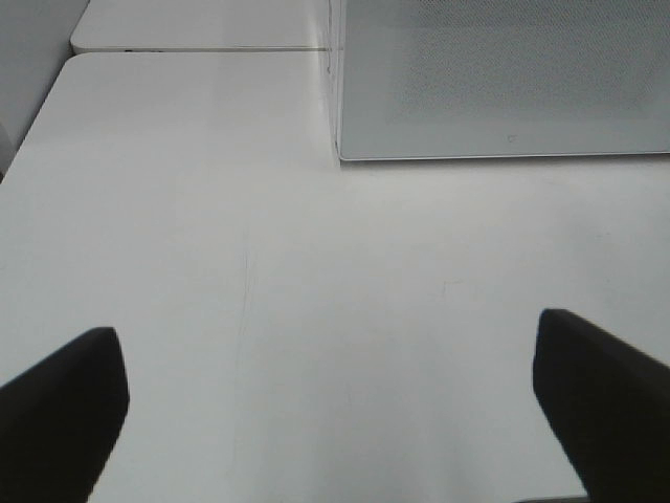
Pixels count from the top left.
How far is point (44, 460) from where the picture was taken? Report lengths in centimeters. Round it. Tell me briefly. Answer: Point (44, 460) lies at roughly 9 centimeters from the camera.
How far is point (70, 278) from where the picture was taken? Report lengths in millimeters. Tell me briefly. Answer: The range from the camera to point (70, 278) is 460 millimeters.
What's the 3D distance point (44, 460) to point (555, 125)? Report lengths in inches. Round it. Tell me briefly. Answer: Point (555, 125) lies at a distance from point (44, 460) of about 21 inches.
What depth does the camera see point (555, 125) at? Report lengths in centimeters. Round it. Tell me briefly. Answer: The range from the camera to point (555, 125) is 52 centimeters.
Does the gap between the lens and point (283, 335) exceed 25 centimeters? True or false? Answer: true
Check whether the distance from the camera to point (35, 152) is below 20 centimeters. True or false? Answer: false
